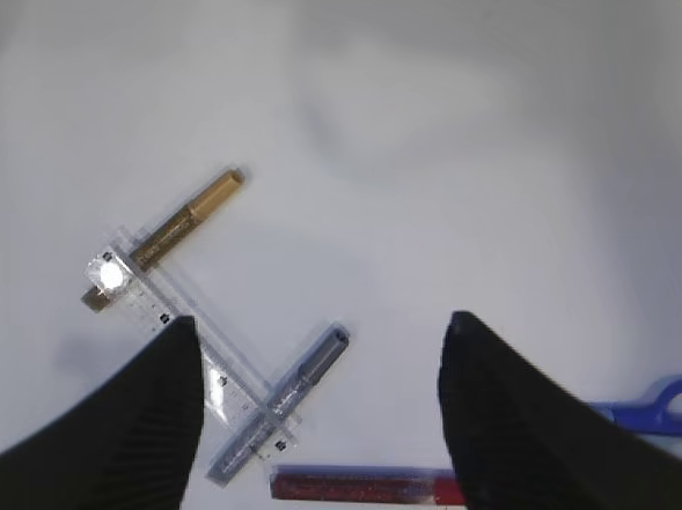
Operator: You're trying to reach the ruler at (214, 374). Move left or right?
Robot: left
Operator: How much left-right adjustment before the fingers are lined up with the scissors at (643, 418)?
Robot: right: 16.5 cm
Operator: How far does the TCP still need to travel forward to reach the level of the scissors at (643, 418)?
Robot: around 11.4 cm
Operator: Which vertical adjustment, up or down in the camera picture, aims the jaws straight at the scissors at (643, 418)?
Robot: down
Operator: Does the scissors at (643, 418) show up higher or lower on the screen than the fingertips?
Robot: lower
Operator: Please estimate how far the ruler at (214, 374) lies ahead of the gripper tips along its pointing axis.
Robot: around 17.6 cm
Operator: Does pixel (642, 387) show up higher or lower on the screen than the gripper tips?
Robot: lower
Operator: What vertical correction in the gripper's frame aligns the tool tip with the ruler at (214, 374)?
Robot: down: 16.0 cm
